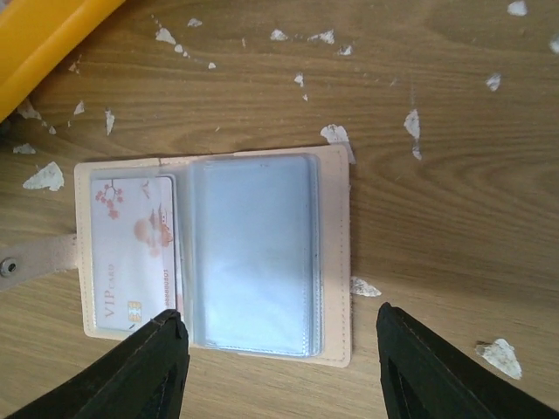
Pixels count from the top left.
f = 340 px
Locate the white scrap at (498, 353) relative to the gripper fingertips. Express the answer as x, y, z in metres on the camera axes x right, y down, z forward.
[0.094, 0.030, 0.052]
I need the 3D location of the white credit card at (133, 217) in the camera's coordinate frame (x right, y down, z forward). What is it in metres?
[-0.082, 0.004, 0.188]
